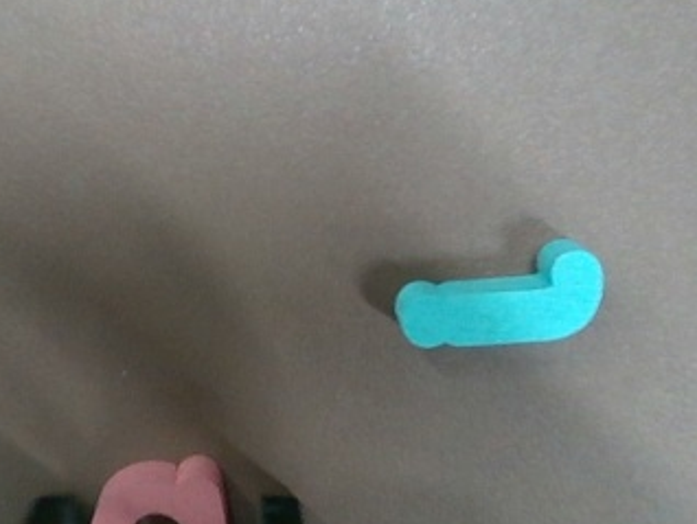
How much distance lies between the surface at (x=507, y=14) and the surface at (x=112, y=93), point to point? The vector from the surface at (x=507, y=14) to the surface at (x=112, y=93) has a length of 6.5 centimetres.
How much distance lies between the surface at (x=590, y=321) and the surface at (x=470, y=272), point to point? The vector from the surface at (x=590, y=321) to the surface at (x=470, y=272) has a length of 2.3 centimetres.
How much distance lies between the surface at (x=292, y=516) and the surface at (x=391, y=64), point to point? The vector from the surface at (x=292, y=516) to the surface at (x=391, y=64) has a length of 8.0 centimetres.
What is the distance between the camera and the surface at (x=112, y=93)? The surface at (x=112, y=93) lies at roughly 13.5 centimetres from the camera.
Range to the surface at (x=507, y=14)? The depth of the surface at (x=507, y=14) is 13.9 centimetres.
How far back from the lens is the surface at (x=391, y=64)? The surface at (x=391, y=64) appears at a camera distance of 13.9 centimetres.
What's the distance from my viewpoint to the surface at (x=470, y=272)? Looking through the camera, the surface at (x=470, y=272) is about 14.9 centimetres away.
